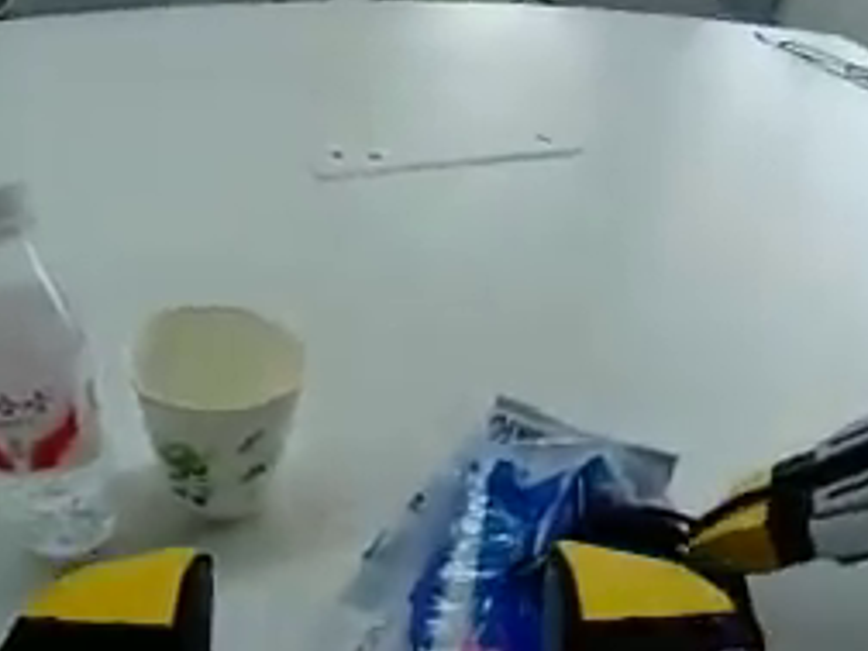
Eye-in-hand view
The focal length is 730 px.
Prompt: In the camera image, which way does the gripper travel when it goes straight from the paper cup near <215, 373> over to the bottle near <8, 339>: right or left?
Response: Left.

Prompt: If I put my fingers on the left side of the paper cup near <215, 373>, from the camera's view, are they between the paper cup near <215, 373> and the bottle near <8, 339>?
Response: Yes.

